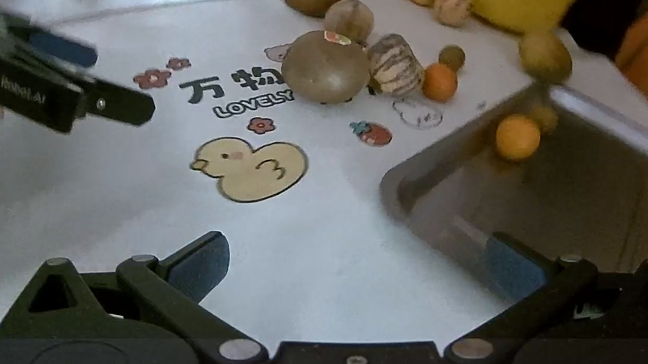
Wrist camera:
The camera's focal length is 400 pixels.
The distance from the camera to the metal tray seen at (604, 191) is 282 millimetres.
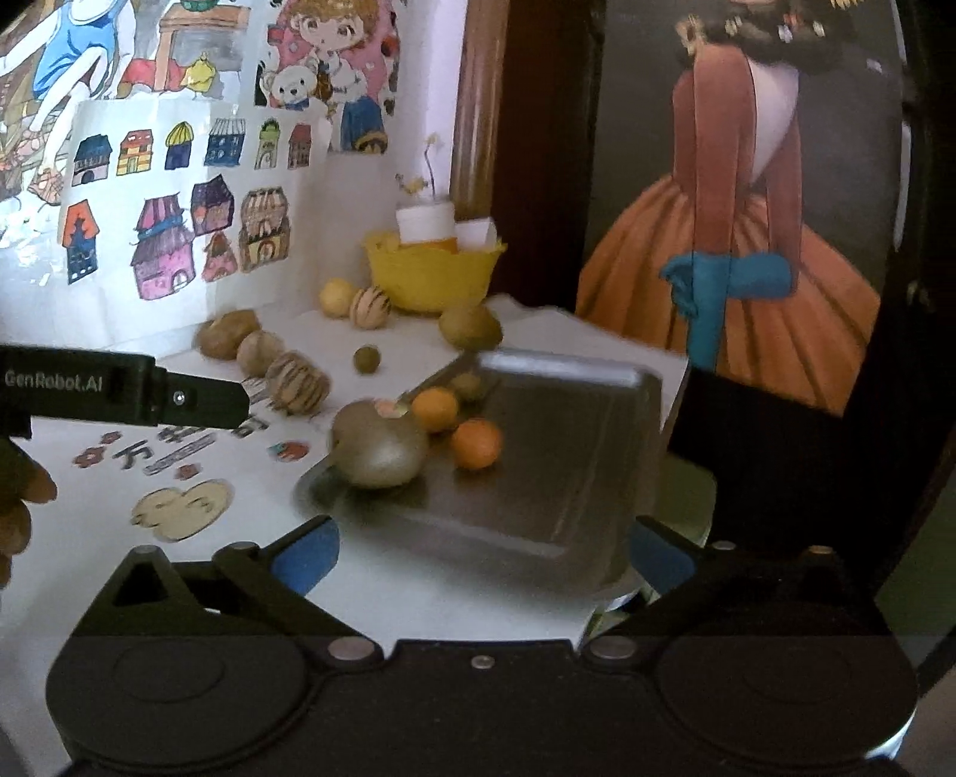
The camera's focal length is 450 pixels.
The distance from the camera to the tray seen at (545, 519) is 260 millimetres.
